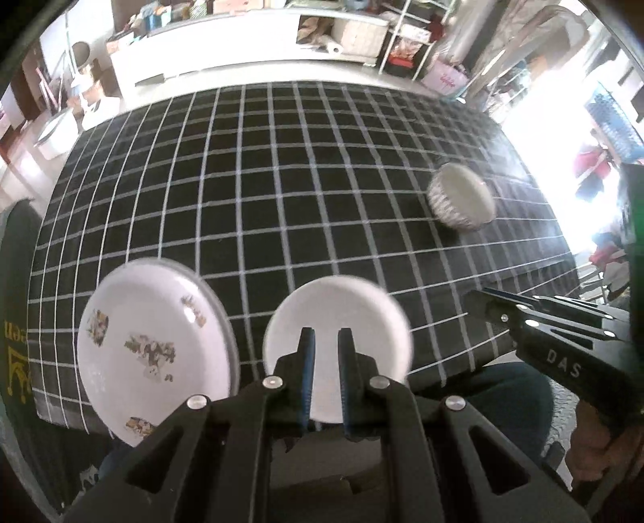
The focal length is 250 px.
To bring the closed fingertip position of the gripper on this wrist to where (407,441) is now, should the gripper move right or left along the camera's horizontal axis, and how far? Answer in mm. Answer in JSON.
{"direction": "right", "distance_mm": 21}

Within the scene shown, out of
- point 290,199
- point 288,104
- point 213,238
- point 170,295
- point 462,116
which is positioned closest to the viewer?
point 170,295

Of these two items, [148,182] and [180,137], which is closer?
[148,182]

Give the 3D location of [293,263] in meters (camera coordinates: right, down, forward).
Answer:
(-0.036, -0.007, 0.272)

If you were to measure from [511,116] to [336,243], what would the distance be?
221.6 centimetres

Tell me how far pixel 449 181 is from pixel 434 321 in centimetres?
19.0

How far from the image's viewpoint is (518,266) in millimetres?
346

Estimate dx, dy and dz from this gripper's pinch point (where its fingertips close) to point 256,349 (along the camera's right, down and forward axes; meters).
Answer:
(-0.070, 0.046, 0.102)

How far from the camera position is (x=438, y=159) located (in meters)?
0.392

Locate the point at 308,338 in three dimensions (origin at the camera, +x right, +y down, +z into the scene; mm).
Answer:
(-8, 32, 111)

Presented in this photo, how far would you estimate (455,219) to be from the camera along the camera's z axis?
289mm

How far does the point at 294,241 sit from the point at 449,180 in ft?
0.746

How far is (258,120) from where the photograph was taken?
343 millimetres

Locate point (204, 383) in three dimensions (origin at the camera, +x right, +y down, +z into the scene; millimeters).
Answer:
(-119, 111, 201)

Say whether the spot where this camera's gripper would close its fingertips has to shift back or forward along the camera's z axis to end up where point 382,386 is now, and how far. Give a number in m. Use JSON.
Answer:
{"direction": "back", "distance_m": 0.056}

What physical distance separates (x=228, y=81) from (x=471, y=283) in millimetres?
1515

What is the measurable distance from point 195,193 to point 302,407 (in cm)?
30.1

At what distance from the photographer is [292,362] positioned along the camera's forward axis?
0.091m

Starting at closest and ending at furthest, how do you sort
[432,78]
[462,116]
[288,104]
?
[288,104], [462,116], [432,78]

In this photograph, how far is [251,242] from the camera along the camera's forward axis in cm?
27.1

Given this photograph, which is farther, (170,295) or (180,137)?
(180,137)

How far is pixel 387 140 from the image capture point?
14.92 inches

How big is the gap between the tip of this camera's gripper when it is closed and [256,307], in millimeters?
138

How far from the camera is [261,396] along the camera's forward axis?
0.068m

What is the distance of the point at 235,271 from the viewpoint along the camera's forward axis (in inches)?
10.09

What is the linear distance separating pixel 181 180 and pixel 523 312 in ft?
1.269

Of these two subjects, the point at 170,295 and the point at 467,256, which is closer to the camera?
the point at 170,295
